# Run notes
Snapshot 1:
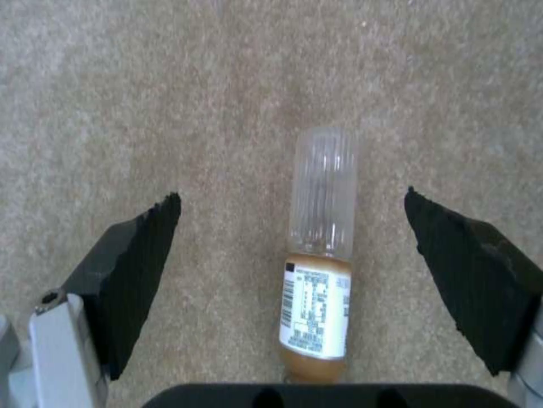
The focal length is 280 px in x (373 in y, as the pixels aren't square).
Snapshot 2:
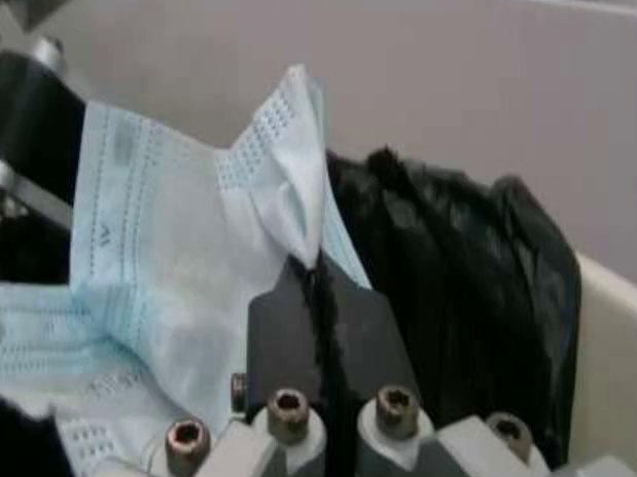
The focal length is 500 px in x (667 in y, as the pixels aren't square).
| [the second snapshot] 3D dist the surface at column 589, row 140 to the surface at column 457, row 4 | 247 mm. |
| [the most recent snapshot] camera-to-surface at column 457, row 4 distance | 562 mm. |
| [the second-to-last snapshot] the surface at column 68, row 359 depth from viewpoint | 61 mm. |
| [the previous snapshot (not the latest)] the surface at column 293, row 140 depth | 275 mm. |
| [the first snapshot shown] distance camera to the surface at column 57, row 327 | 65 mm. |
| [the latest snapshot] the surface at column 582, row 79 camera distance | 640 mm. |
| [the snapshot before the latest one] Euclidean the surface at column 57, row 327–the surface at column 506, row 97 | 333 mm. |
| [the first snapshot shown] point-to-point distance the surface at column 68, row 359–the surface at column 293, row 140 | 236 mm. |
